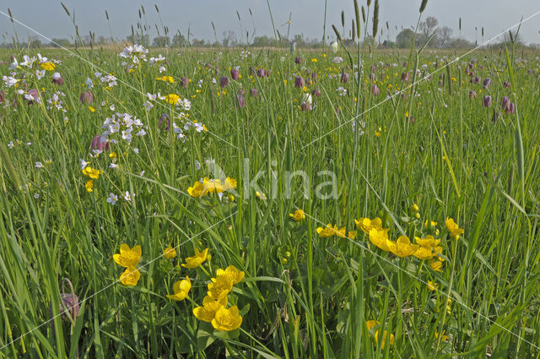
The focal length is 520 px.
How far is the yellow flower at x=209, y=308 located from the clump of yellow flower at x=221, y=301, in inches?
roughly 0.6 in
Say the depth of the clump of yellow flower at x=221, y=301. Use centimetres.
roughly 59.1 cm
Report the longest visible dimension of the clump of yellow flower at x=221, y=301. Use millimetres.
roughly 74 mm
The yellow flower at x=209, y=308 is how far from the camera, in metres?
roughly 0.584 m
